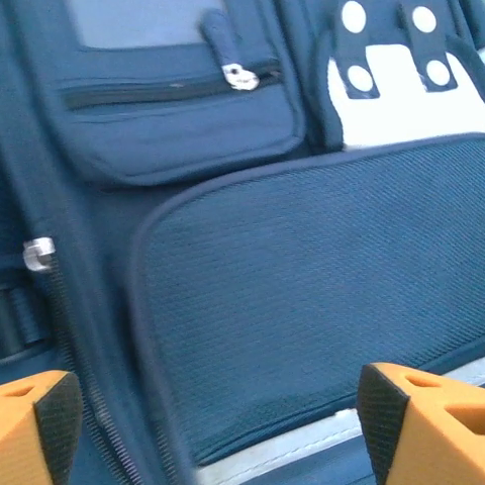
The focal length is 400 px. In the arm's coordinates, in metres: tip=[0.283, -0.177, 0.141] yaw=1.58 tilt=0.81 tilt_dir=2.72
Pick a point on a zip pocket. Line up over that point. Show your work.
Zip pocket: at (186, 102)
Spot straight below the gripper: (161, 376)
Error right in the picture ≈ 0.008 m
Error up in the picture ≈ 0.115 m
Picture right, in the arm's axes = (cos(yaw), sin(yaw)) = (cos(1.58), sin(1.58)) = (-0.009, 1.000)
Picture up, in the arm's axes = (-sin(yaw), cos(yaw)) = (-1.000, -0.009)
Move = error right × picture right + error up × picture up = 0.008 × (-0.009, 1.000) + 0.115 × (-1.000, -0.009) = (-0.115, 0.007) m
New position = tip + move = (0.283, -0.177) + (-0.115, 0.007) = (0.168, -0.170) m
Length of the move = √((-0.115)² + 0.007²) = 0.115 m
Lined up already (within 0.02 m)? 0.115 ≥ 0.02, so no
